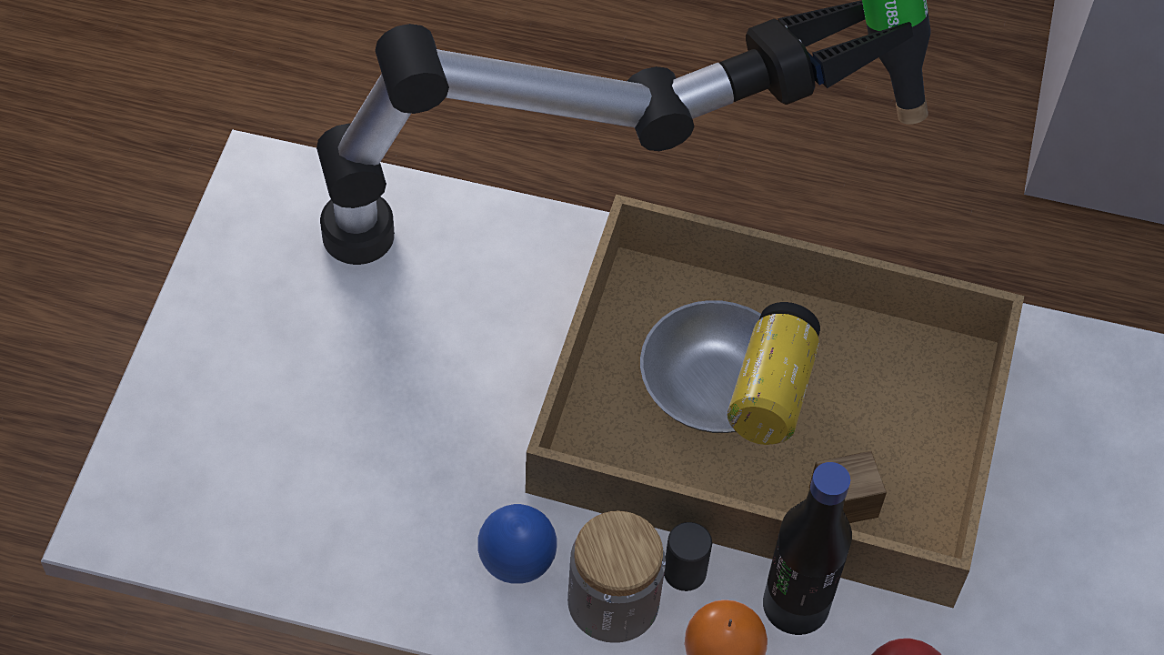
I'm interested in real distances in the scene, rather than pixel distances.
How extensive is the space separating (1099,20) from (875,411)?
1080 millimetres

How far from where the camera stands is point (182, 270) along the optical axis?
1.967m

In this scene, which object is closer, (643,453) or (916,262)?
(643,453)

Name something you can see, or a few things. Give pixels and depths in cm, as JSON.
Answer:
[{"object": "bottle", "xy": [903, 54], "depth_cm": 193.7}]

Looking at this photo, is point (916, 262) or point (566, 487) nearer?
point (566, 487)

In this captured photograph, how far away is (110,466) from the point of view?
1.845 metres

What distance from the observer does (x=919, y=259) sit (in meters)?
3.022

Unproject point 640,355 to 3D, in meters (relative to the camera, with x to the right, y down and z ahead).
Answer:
(0.056, 0.027, 1.927)

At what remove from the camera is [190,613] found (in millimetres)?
2665

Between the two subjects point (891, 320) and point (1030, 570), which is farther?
point (891, 320)

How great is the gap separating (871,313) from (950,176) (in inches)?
47.39

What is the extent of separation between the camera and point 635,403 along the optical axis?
1897 millimetres

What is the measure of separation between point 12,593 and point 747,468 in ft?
4.069

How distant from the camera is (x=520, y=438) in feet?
6.153

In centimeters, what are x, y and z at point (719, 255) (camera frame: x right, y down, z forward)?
(13.5, -7.1, 196.0)

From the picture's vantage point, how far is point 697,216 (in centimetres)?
193.1

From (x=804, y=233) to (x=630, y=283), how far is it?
3.648ft

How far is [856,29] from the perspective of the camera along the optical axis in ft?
10.731
